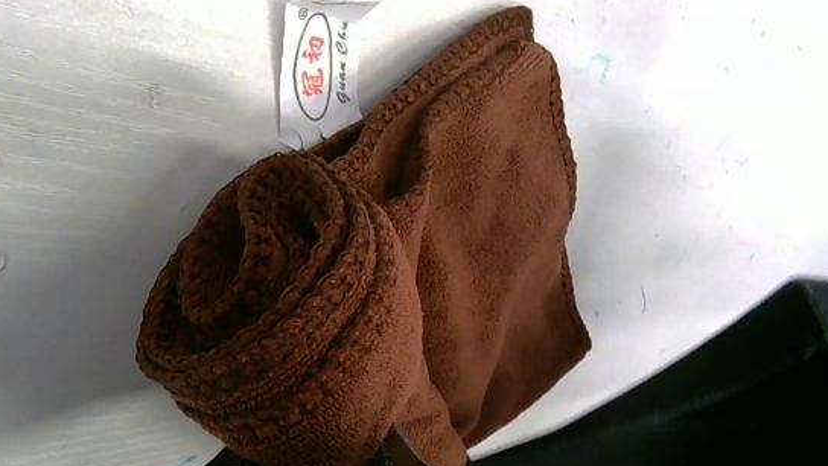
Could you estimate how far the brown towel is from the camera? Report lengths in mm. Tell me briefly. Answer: About 112 mm from the camera.
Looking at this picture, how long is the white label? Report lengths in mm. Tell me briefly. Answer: About 32 mm, I think.
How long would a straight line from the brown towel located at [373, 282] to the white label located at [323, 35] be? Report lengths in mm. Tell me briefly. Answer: It's about 66 mm.
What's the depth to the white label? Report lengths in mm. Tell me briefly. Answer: 139 mm or so.
